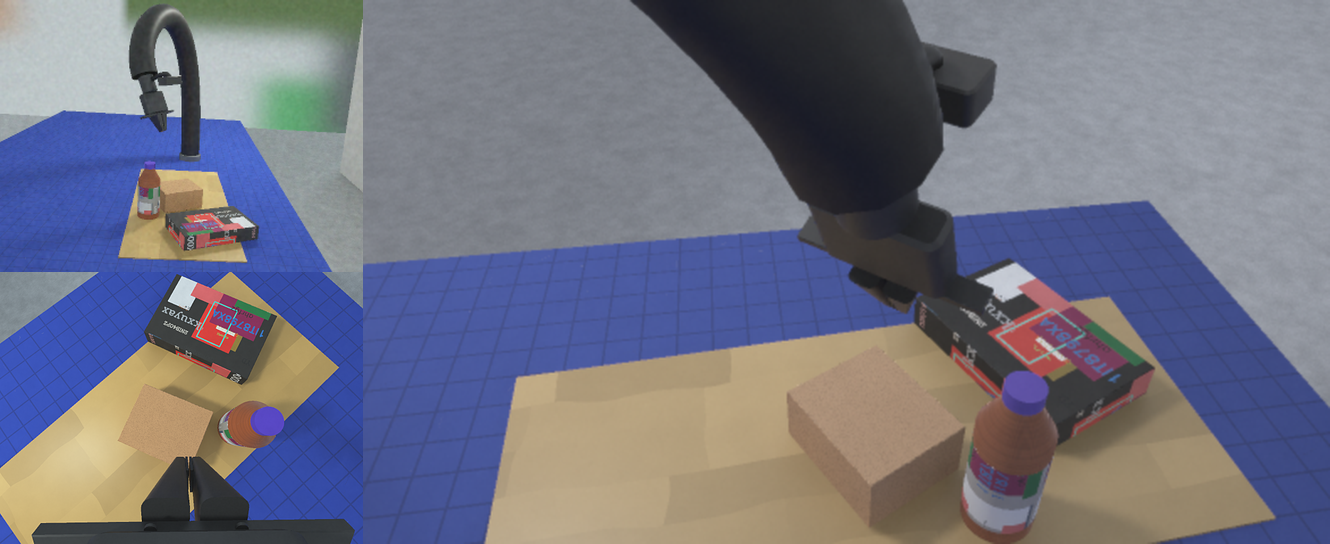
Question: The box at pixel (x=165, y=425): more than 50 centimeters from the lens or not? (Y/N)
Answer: N.

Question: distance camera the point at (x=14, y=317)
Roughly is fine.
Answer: 113 centimeters or so.

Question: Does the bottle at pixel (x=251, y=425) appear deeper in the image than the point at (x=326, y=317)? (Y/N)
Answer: N.

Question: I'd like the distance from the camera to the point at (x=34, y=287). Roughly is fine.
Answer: It's 116 centimeters away.

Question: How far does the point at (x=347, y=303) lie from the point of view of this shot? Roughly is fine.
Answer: Roughly 38 centimeters from the viewpoint.

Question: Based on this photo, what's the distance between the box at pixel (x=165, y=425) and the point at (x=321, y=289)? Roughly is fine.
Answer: 41 centimeters or so.

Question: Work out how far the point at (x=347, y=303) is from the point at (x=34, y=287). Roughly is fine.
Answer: About 154 centimeters apart.

